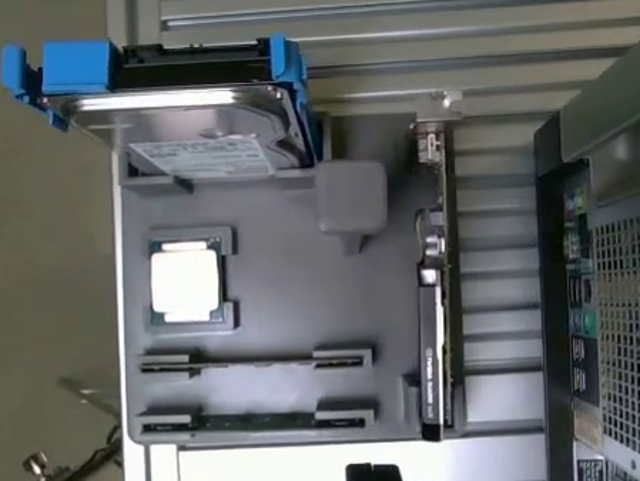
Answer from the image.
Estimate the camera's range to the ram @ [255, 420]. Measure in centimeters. 34.5cm
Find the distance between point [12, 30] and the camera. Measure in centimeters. 133.8cm
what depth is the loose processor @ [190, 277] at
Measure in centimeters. 35.0cm
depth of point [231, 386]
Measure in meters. 0.356m
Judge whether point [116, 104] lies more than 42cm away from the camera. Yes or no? No
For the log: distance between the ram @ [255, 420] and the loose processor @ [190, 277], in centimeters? 9.8cm
